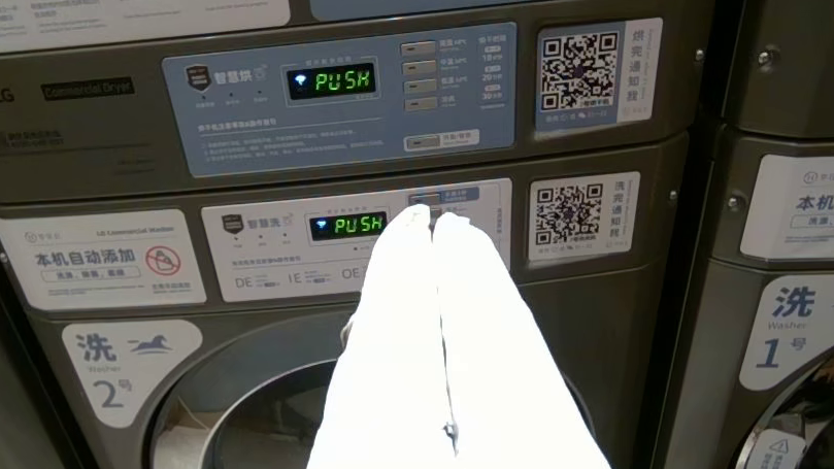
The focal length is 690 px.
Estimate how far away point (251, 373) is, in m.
0.741
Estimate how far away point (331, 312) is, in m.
0.689
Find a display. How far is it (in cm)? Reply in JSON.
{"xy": [334, 79], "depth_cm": 55.3}
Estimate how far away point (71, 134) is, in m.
0.577
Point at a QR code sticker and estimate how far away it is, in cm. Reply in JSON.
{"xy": [577, 64], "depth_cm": 55.9}
